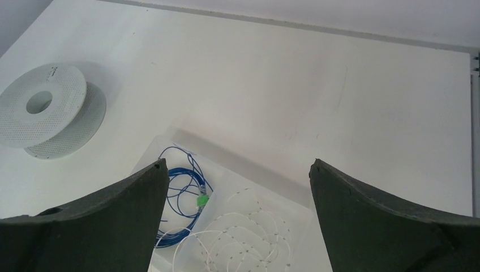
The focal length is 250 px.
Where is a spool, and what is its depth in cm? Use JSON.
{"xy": [52, 103], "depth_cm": 48.0}
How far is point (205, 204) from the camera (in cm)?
41.4
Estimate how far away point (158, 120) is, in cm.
50.8
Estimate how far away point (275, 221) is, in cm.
39.4
